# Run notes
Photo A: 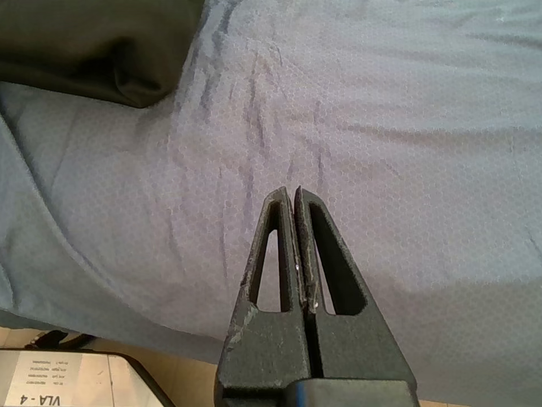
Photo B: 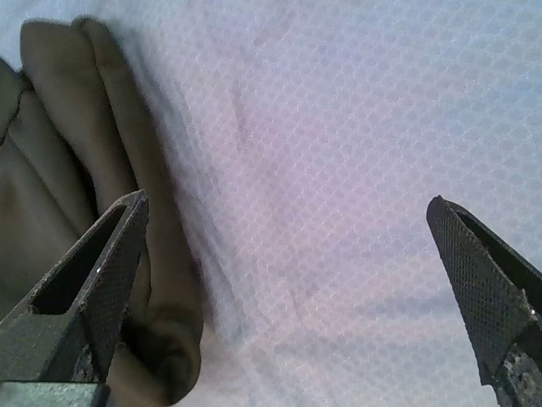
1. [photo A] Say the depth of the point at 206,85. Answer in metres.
0.382
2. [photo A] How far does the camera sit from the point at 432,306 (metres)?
0.305
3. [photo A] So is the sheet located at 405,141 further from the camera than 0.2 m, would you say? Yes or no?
Yes.
